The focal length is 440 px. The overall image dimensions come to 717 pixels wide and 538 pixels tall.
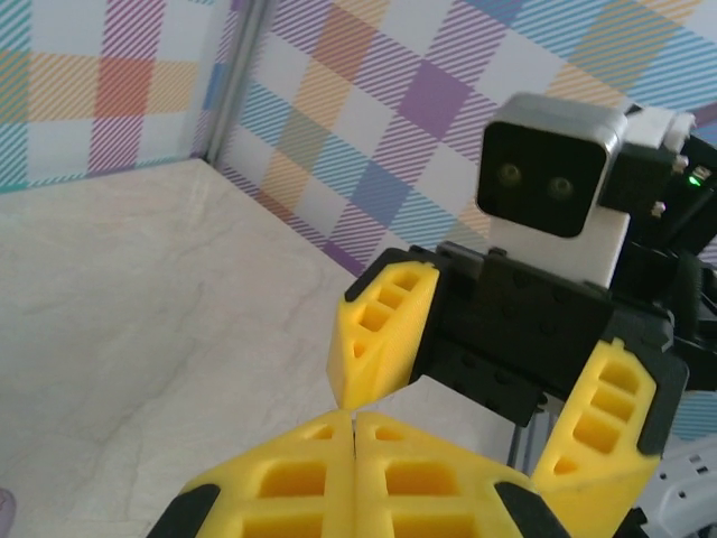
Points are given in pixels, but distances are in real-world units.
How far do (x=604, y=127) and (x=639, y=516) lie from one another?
38.4cm

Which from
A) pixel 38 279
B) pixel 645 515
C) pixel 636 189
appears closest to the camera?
pixel 636 189

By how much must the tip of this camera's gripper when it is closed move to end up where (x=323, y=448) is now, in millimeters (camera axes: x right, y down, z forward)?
(-6, -5, -19)

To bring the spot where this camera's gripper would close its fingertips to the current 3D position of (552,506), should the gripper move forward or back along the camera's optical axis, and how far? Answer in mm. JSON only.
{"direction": "forward", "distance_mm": 18}

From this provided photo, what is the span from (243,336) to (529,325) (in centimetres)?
42.3

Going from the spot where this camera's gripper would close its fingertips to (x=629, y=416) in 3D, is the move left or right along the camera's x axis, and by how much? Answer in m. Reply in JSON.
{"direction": "right", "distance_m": 0.080}

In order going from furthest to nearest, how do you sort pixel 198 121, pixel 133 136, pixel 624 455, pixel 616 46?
pixel 198 121, pixel 133 136, pixel 616 46, pixel 624 455

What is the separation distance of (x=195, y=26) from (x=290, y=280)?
419 millimetres

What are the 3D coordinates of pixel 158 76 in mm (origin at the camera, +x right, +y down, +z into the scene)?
(-298, -298, 672)

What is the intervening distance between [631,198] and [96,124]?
2.284 ft

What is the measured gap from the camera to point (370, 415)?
0.09 m

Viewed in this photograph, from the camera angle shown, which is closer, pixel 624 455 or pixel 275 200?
pixel 624 455

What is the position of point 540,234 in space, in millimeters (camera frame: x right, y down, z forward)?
(75, -14, 175)

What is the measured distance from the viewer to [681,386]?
0.13 metres

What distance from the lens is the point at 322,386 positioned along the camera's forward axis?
54.2cm

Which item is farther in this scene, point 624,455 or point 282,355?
point 282,355

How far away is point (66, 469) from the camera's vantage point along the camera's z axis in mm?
353

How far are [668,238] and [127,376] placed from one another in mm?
457

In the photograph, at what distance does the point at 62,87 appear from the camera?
55.5cm

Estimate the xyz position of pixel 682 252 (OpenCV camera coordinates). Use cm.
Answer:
(17.1, -0.9, 22.5)

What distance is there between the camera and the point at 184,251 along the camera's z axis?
614 mm

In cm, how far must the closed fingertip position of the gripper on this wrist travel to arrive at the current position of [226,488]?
3.6

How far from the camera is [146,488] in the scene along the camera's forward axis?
0.37m

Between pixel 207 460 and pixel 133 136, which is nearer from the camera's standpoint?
pixel 207 460

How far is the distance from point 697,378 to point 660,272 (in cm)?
6.4

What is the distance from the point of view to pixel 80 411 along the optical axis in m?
0.39

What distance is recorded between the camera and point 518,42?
23.56 inches
